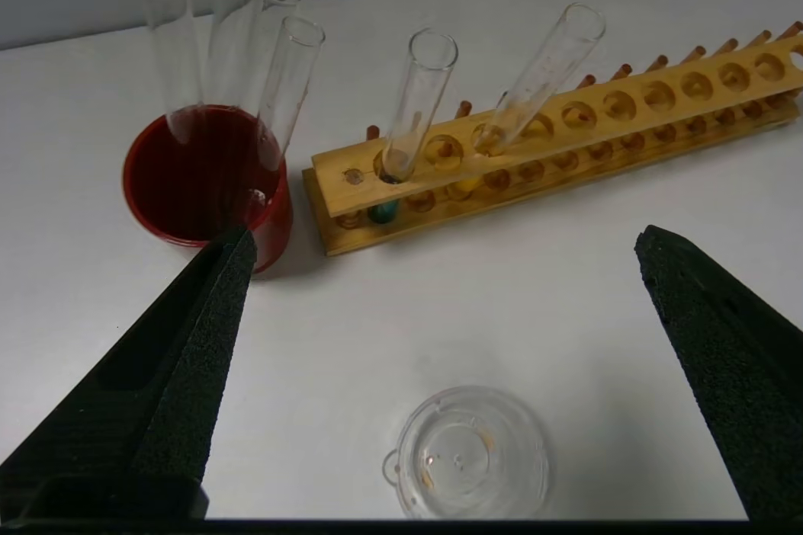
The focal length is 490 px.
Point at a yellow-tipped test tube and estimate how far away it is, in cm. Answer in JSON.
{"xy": [533, 86], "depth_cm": 23.1}
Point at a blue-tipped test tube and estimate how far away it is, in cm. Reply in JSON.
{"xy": [411, 116], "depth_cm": 21.6}
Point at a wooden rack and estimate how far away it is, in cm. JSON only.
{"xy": [594, 123], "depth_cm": 29.9}
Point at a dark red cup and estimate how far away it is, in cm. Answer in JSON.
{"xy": [205, 177], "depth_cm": 29.8}
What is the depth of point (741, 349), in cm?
8.3
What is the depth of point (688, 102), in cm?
31.2
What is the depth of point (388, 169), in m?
0.26
